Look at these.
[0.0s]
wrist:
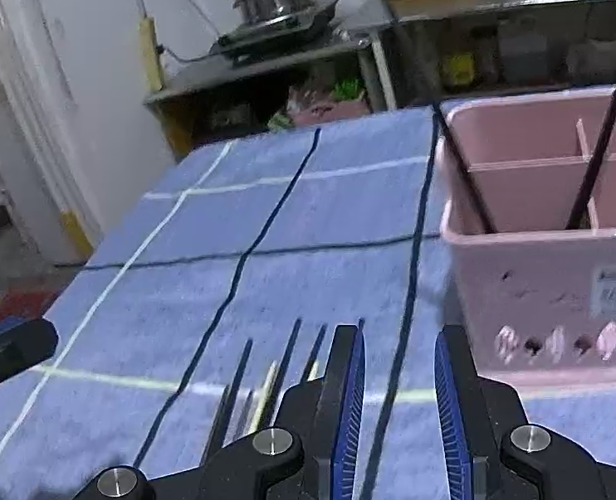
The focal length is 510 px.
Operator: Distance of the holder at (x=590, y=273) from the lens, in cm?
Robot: 20.9 centimetres
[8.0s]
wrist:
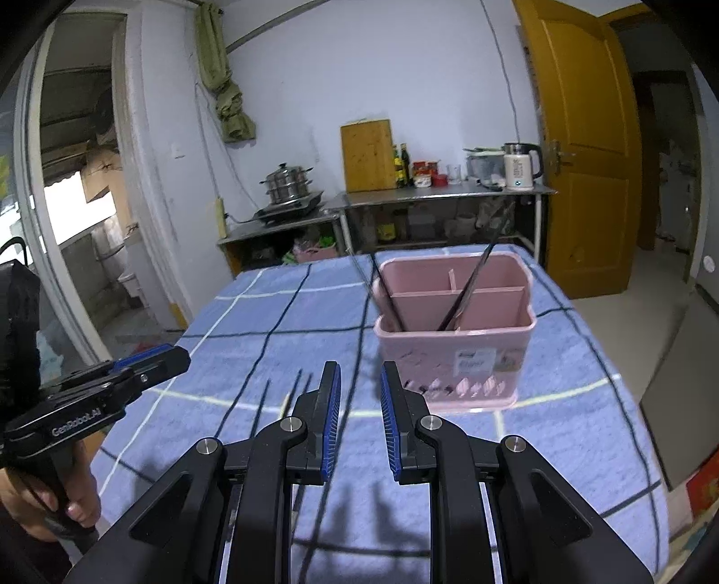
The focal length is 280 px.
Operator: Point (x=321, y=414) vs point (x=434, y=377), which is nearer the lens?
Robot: Point (x=321, y=414)
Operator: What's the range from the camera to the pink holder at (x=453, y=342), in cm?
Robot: 22.3 centimetres
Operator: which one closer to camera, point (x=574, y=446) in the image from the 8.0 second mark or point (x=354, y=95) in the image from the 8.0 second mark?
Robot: Point (x=574, y=446) in the image from the 8.0 second mark
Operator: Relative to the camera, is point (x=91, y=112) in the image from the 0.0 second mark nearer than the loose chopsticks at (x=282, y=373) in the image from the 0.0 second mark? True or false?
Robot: False
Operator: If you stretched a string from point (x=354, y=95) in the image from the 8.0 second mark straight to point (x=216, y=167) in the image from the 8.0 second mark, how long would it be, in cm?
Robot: 93.4 centimetres
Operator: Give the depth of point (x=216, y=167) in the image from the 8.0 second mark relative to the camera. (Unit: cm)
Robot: 136.2 centimetres
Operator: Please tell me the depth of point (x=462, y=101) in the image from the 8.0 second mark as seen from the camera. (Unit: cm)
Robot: 123.5 centimetres
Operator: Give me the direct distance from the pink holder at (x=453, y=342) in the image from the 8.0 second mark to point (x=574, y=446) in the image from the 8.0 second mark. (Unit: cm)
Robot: 17.7 centimetres
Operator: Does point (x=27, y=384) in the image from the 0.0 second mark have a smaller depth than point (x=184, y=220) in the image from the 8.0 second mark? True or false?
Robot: True
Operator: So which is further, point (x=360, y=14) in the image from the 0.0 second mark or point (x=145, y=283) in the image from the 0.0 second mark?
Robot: Point (x=360, y=14) in the image from the 0.0 second mark
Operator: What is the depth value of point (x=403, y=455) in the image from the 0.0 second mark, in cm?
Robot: 26.2 centimetres
